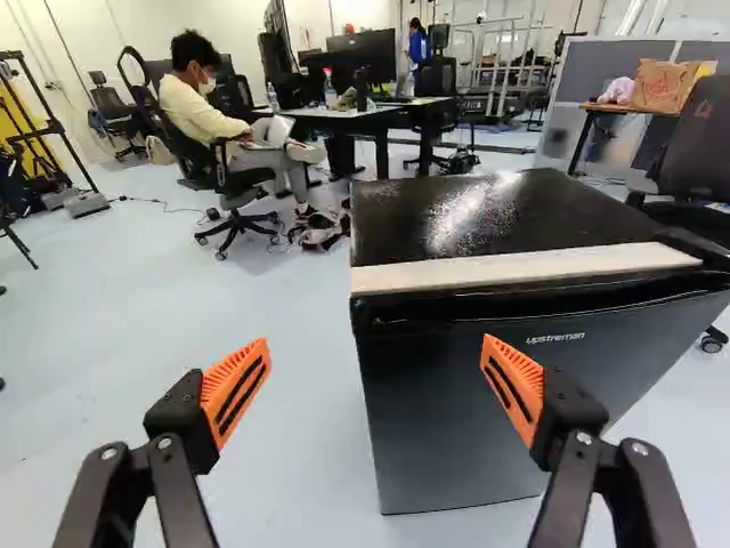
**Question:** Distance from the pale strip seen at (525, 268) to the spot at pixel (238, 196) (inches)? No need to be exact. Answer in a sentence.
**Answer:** distance from the spot at pixel (238, 196) to the pale strip seen at (525, 268) is roughly 77 inches

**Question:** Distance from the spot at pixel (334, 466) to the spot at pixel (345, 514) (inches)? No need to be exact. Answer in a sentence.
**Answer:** distance from the spot at pixel (345, 514) to the spot at pixel (334, 466) is roughly 5 inches

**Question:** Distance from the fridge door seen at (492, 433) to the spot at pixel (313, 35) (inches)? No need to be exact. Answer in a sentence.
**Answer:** distance from the spot at pixel (313, 35) to the fridge door seen at (492, 433) is roughly 298 inches

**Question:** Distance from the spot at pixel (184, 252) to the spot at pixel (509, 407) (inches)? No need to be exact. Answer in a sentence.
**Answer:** distance from the spot at pixel (509, 407) to the spot at pixel (184, 252) is roughly 97 inches

